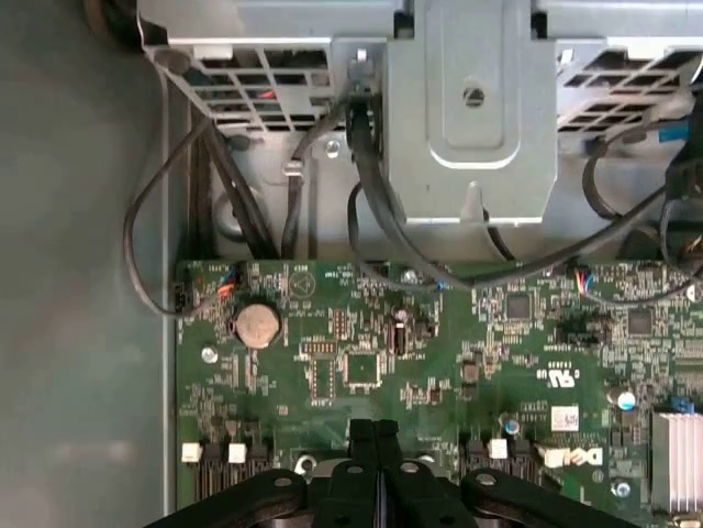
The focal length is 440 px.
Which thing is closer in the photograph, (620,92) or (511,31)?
(511,31)

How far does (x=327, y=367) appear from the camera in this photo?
206 mm

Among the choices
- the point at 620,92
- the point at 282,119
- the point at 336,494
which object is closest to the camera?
the point at 336,494

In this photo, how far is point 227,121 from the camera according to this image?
197mm

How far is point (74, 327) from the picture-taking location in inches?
5.33

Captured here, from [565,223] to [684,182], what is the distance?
66 millimetres

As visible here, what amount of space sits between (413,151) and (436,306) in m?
0.10

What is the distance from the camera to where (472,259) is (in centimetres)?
21.6

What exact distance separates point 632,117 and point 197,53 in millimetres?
179

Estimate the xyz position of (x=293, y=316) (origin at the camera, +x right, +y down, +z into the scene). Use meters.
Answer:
(-0.026, 0.022, 0.206)

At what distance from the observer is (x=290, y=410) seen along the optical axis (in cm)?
20.6

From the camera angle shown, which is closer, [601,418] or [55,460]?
[55,460]

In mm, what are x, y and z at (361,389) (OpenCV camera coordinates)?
(6, 57, 206)

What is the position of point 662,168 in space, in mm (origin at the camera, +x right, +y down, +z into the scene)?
(160, -51, 219)

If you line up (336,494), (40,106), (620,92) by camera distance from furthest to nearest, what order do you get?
(620,92), (40,106), (336,494)

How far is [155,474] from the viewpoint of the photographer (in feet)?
0.63

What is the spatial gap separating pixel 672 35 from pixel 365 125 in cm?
9.4

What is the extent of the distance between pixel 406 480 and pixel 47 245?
0.12 metres

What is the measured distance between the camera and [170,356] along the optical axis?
0.671ft

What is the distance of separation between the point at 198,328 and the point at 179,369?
0.02 m

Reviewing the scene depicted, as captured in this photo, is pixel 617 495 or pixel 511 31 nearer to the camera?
pixel 511 31

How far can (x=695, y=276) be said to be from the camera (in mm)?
198

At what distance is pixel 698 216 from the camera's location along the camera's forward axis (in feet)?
0.69
